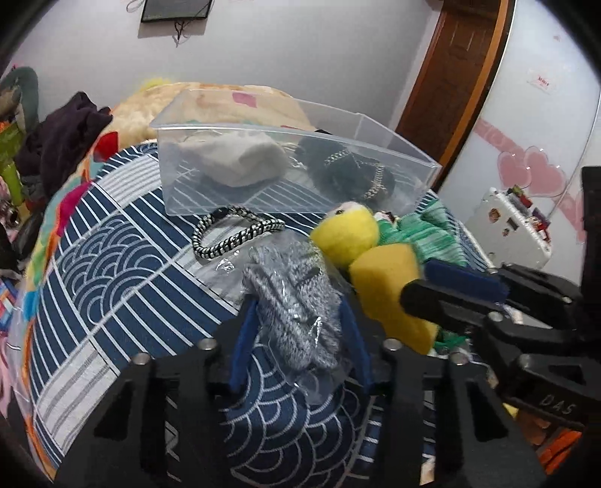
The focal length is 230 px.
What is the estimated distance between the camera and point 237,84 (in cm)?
119.7

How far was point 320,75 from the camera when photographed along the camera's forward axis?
138.6 cm

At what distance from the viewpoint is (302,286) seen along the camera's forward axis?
0.112 meters

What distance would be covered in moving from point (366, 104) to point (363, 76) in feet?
0.957

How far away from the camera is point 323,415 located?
0.294 feet

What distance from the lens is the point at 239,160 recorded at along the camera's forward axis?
139mm

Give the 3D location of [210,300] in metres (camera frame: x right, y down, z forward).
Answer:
(-0.052, 0.033, 0.122)

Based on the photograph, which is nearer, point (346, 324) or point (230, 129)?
point (346, 324)

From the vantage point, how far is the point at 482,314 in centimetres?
7.5

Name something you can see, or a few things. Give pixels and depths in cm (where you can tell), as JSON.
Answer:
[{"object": "brown wooden door", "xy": [450, 75], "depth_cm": 127.1}, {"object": "white cabinet", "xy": [544, 112]}]

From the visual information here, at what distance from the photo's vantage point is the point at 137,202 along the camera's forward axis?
0.152 meters

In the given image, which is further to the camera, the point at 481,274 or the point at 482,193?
the point at 482,193

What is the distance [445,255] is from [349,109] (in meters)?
2.000

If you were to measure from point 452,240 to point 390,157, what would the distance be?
8.2cm

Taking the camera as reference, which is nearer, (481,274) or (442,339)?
(481,274)

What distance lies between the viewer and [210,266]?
0.452 feet

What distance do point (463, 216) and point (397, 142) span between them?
117.8 cm

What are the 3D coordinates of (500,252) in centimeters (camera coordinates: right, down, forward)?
(71.2, 3.3, 59.8)
